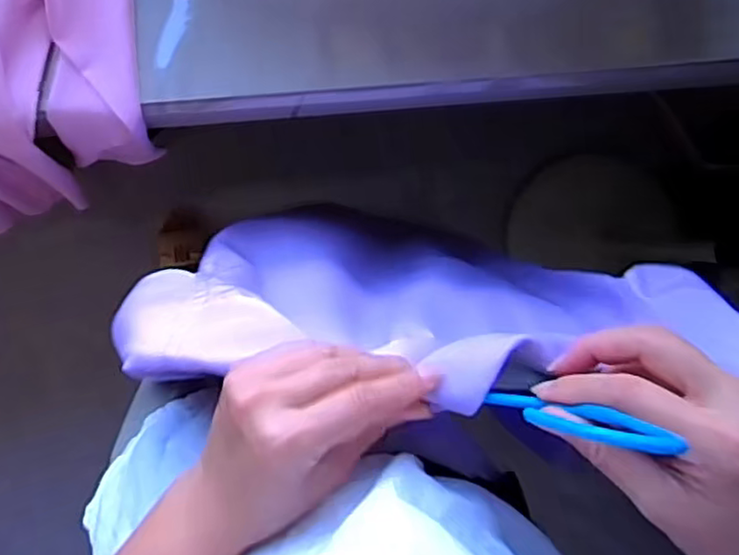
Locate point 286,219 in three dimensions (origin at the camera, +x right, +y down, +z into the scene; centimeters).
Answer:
(-10.3, -7.3, 79.5)

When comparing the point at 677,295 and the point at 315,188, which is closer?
the point at 677,295

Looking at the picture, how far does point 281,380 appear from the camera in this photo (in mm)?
316

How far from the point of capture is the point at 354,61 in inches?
26.63

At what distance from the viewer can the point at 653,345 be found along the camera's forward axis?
12.46 inches

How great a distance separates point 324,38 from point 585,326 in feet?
1.246

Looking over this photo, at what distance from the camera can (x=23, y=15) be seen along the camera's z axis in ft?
1.683

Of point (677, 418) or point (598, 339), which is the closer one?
point (677, 418)

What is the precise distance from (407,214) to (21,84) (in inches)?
40.17

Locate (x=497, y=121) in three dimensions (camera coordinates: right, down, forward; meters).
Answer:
(0.255, -0.322, 1.346)

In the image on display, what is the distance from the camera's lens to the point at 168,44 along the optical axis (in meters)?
0.577

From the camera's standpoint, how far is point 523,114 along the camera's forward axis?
131.3 cm

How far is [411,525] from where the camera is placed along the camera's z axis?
0.298 metres

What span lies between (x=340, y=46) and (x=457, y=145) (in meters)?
0.757

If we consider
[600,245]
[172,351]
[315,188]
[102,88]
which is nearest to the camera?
[172,351]

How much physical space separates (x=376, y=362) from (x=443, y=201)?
3.757ft

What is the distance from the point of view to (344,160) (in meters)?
1.450

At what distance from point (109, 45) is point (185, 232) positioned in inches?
31.09

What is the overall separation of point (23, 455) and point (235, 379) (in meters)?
1.303

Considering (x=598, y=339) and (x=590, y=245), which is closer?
(x=598, y=339)

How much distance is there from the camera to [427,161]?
1.433 meters

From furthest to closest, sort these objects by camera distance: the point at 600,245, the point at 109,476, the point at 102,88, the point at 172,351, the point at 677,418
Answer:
the point at 600,245, the point at 102,88, the point at 109,476, the point at 172,351, the point at 677,418

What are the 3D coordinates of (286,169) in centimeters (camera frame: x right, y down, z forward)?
(-18.8, -24.4, 144.0)
